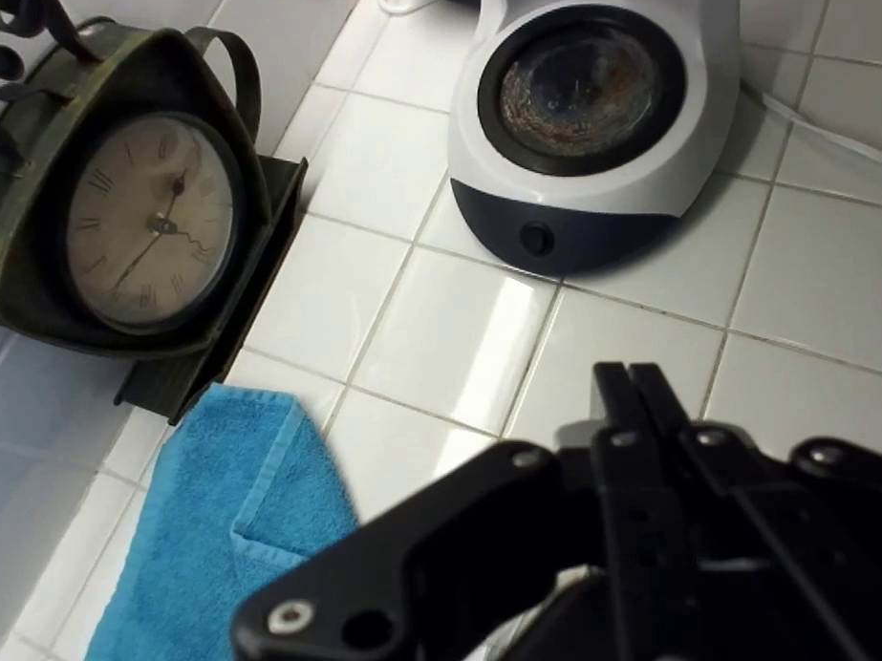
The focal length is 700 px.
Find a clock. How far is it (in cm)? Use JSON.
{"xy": [157, 196], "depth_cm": 41.5}
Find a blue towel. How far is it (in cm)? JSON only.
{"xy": [246, 509], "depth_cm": 44.2}
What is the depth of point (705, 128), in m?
0.443
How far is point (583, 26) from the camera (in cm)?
48.5
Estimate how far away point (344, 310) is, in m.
0.499
